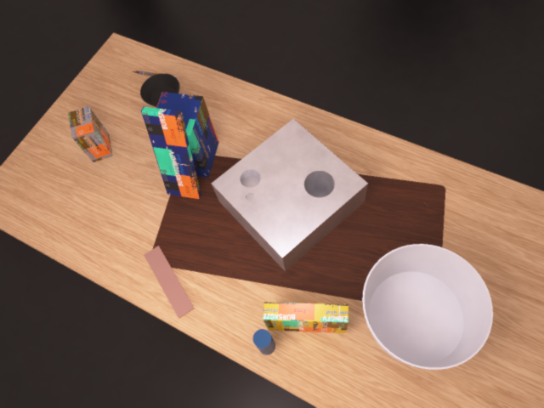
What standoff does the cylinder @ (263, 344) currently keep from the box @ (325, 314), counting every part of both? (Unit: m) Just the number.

0.012

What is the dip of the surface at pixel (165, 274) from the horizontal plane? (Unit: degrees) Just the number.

0

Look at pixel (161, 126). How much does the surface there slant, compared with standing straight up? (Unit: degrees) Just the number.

15

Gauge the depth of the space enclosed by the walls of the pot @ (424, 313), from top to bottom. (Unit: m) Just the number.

0.091

